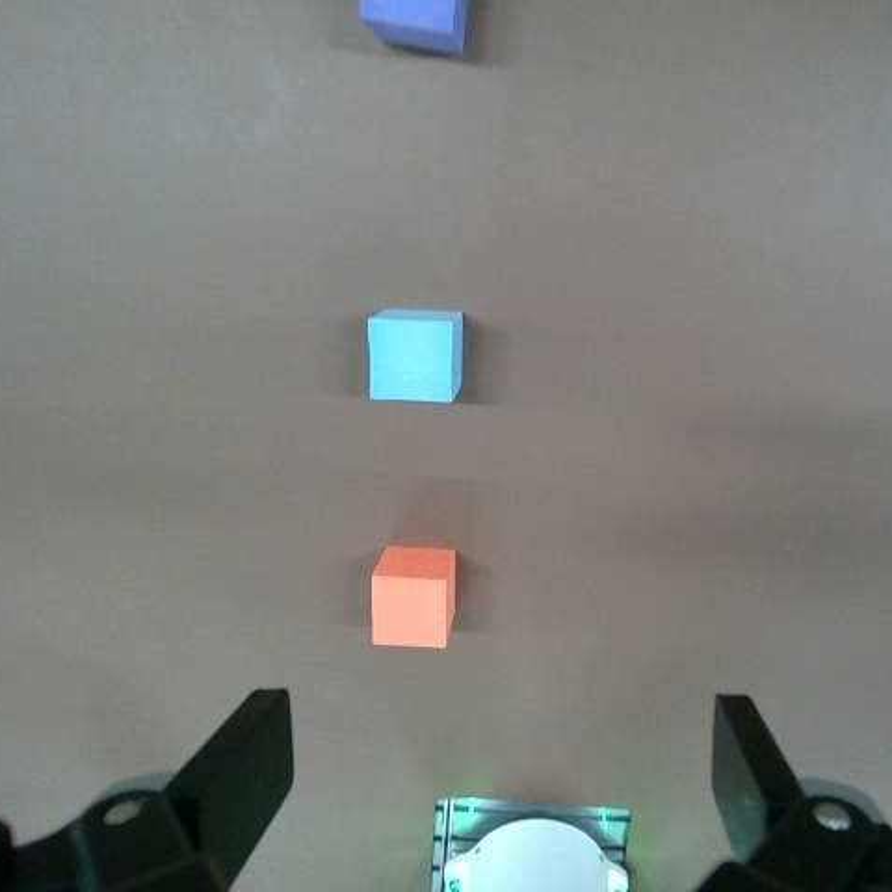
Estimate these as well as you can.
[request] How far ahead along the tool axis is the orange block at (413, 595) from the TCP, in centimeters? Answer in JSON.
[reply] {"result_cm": 40.5}
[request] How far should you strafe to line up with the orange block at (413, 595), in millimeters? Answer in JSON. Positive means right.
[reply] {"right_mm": -100}
